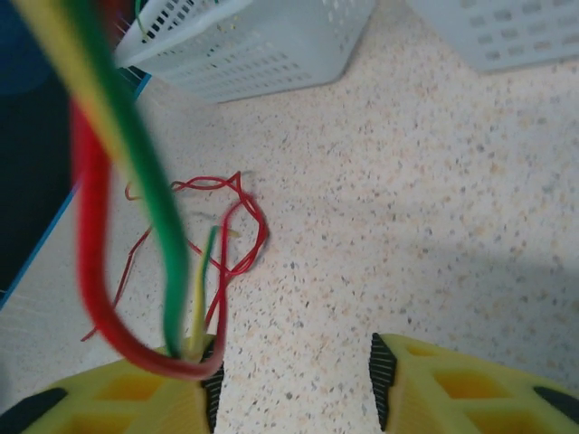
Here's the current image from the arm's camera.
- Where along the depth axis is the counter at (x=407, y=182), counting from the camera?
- Approximately 199 millimeters.
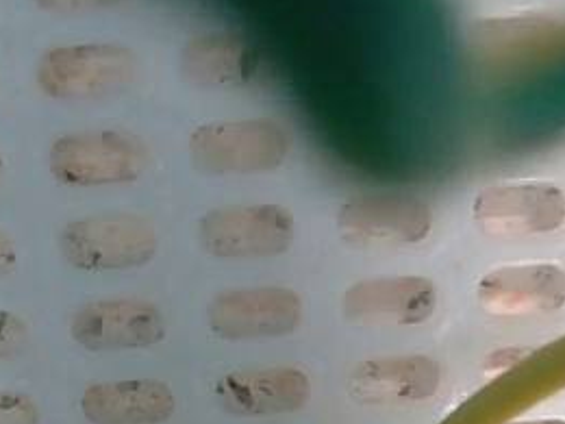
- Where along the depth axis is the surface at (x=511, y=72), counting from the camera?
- Approximately 93 millimeters.
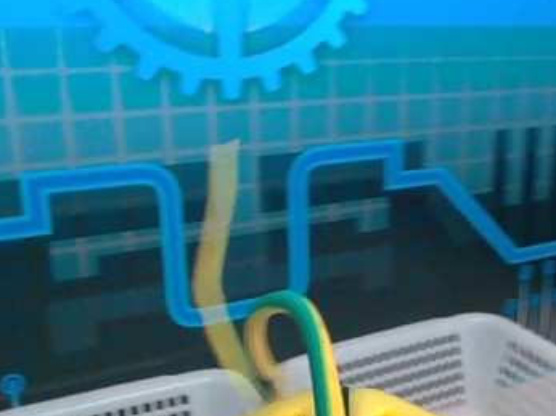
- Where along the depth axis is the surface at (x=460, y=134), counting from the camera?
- Approximately 624 millimeters.
